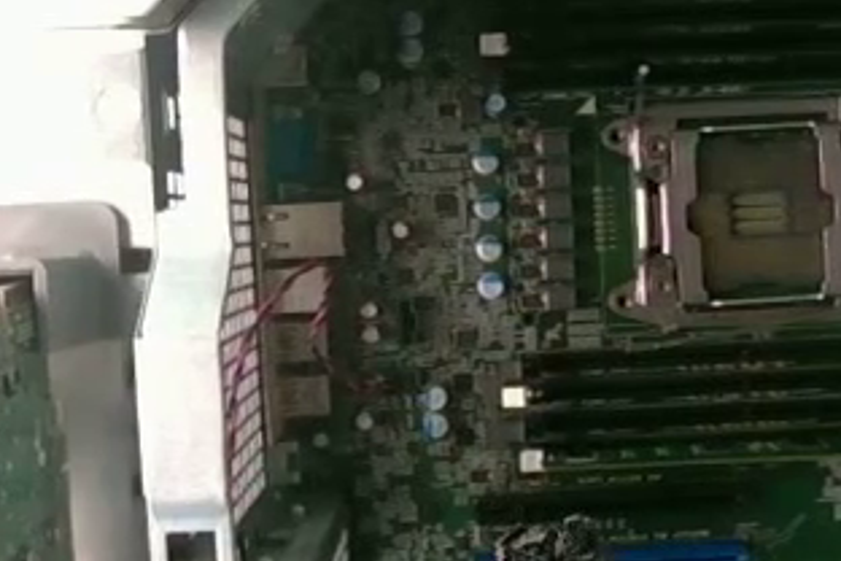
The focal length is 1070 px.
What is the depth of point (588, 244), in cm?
35.8
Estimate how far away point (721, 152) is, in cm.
35.7
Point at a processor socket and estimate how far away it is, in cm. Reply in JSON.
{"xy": [756, 192], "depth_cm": 35.8}
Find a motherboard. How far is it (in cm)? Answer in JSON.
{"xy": [737, 260], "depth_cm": 35.8}
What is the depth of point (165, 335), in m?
0.21
